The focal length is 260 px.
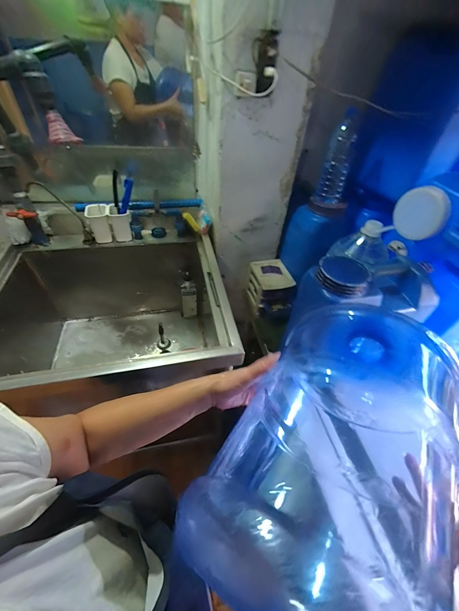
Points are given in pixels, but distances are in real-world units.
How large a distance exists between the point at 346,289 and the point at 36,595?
1.927 ft

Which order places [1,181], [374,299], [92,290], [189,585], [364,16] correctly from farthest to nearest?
[92,290] → [1,181] → [364,16] → [374,299] → [189,585]

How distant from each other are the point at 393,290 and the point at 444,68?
0.740m

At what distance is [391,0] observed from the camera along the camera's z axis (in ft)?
2.280

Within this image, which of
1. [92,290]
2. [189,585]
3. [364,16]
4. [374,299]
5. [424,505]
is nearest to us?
[189,585]

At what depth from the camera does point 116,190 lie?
943mm

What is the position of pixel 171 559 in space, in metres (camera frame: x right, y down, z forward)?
(-0.055, 0.241, 0.244)

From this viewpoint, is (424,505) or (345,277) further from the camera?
(345,277)

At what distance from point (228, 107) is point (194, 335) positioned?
825mm

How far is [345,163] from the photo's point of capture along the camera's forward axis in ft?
2.523

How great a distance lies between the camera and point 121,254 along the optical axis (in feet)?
3.254

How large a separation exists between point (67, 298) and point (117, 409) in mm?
888

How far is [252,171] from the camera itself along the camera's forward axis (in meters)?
0.797

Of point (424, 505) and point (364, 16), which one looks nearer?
point (424, 505)

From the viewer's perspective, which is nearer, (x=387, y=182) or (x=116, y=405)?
(x=116, y=405)

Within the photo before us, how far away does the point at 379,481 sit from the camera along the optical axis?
0.407 meters

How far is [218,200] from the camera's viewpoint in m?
0.848

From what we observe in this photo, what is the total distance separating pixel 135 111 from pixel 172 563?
1.854 m

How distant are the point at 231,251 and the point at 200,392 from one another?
72.1cm

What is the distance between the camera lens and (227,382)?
372 mm

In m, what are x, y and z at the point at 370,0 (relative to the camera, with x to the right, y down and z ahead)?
(0.376, -0.815, 0.687)

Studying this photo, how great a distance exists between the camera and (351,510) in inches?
15.32

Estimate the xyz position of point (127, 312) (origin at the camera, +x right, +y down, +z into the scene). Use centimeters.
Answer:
(-48.5, 3.5, 122.5)
